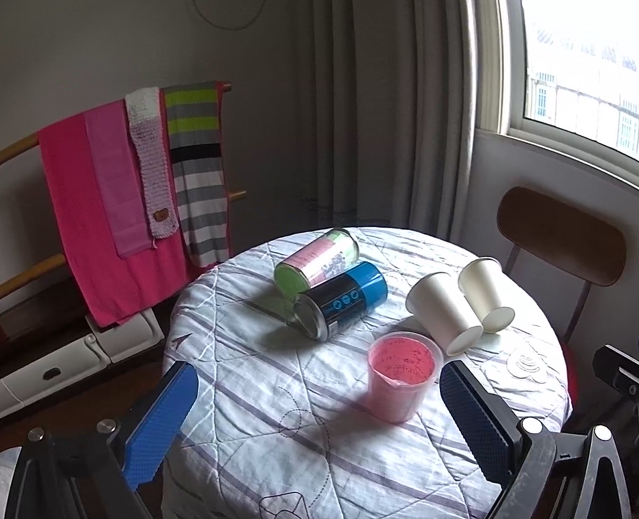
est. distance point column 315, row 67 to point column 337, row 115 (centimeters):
28
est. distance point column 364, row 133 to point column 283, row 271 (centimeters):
92
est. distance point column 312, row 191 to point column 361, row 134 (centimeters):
46
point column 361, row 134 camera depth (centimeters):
113
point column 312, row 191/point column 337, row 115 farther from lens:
point column 312, row 191
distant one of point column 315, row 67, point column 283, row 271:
point column 315, row 67
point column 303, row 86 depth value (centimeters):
129
